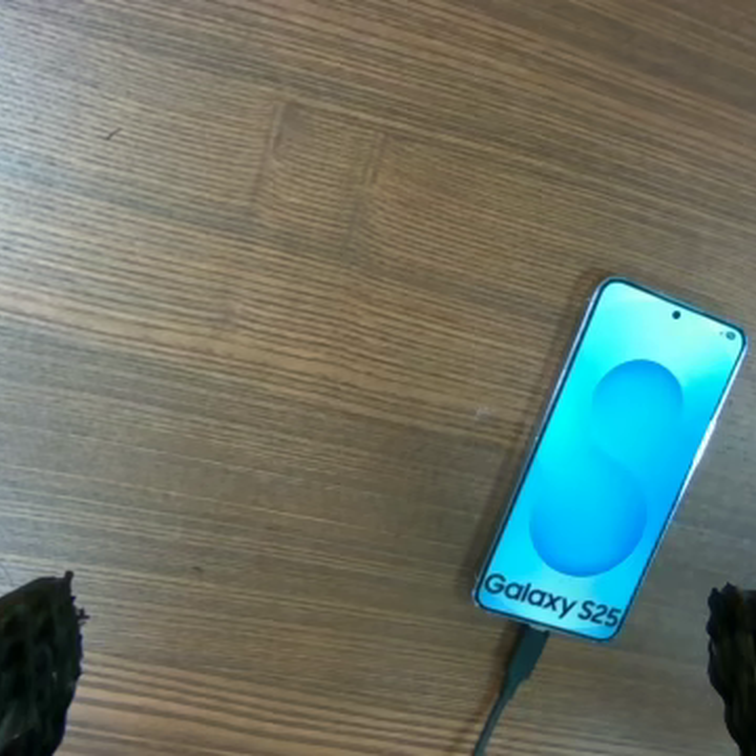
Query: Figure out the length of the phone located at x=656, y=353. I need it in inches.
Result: 5.7 inches
